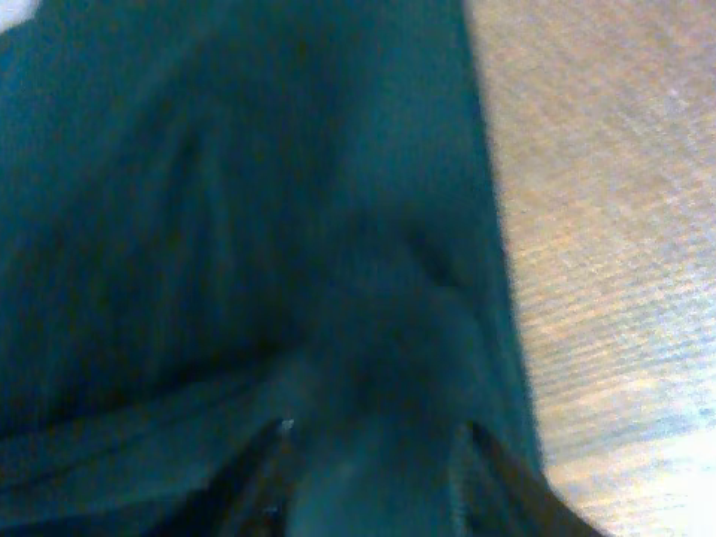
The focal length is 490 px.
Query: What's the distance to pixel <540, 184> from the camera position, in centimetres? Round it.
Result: Approximately 13 cm
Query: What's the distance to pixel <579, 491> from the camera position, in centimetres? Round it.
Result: Approximately 13 cm
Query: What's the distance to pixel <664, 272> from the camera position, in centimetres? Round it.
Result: Approximately 12 cm
